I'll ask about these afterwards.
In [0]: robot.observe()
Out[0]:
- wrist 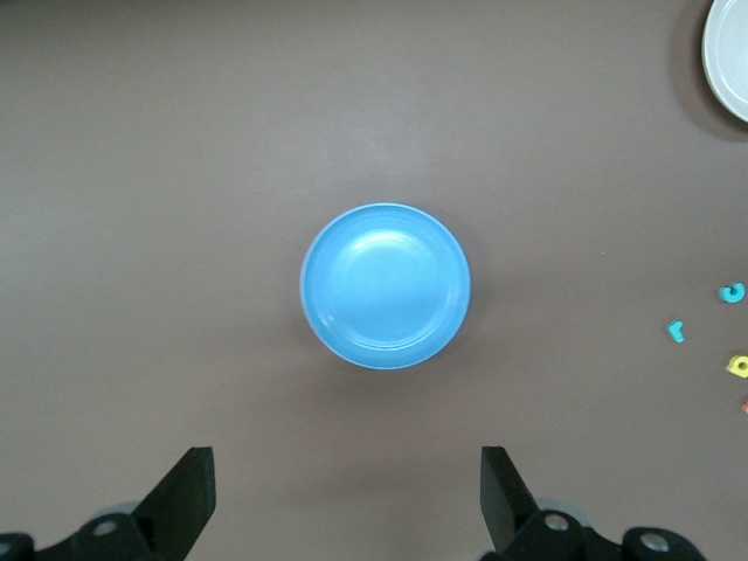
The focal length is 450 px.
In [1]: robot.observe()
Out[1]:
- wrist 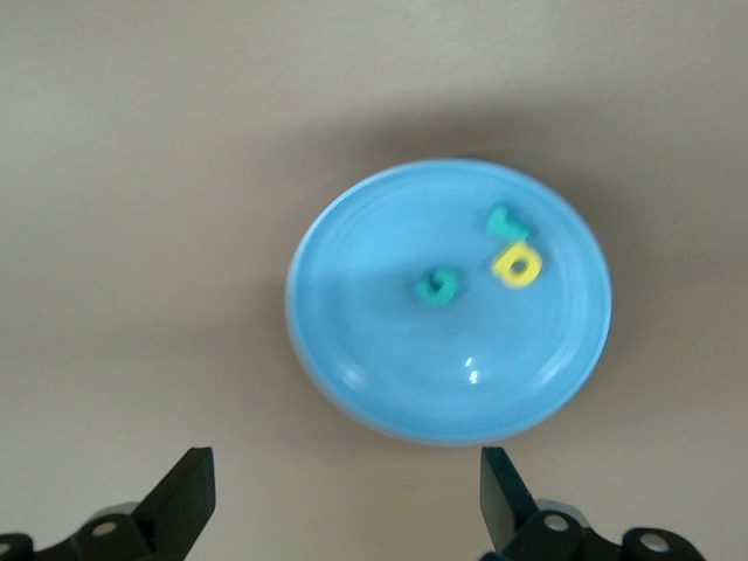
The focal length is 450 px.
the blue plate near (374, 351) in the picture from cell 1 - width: 19.4 centimetres
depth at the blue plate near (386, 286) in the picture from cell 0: 55.0 centimetres
